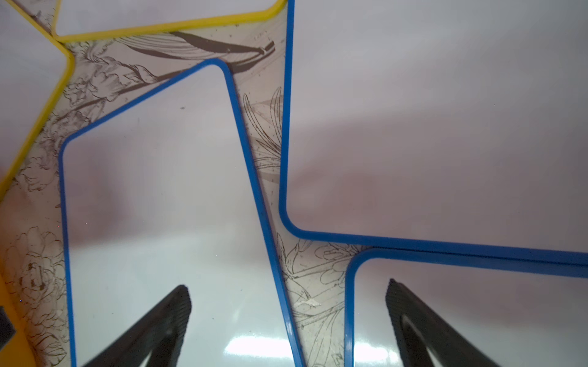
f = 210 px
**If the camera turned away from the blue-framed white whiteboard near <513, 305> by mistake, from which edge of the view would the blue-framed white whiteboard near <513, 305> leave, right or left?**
Right

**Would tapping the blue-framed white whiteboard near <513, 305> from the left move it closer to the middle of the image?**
No

